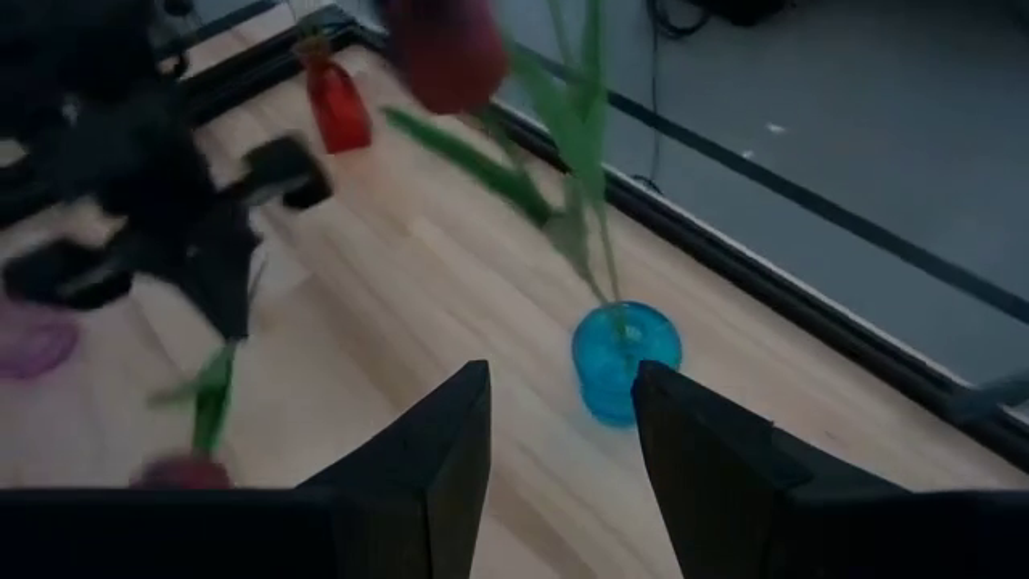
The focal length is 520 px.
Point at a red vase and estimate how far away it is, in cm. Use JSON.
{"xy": [338, 105], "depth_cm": 54.9}
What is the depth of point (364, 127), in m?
0.573
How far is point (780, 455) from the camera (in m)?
0.065
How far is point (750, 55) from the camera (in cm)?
200.6
